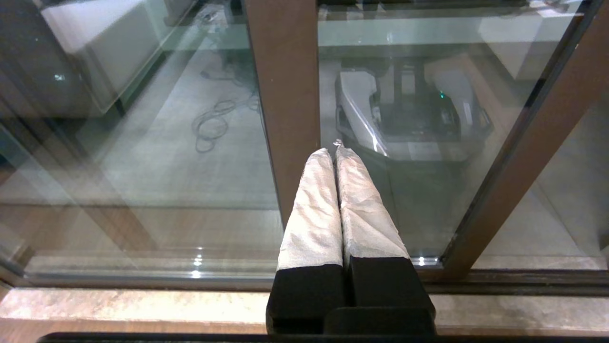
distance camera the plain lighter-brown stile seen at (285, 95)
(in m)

Roughly 0.226 meters.

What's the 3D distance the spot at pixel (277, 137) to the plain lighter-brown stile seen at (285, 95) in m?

Approximately 0.034 meters.

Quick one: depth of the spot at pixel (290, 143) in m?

Looks like 0.253 meters.

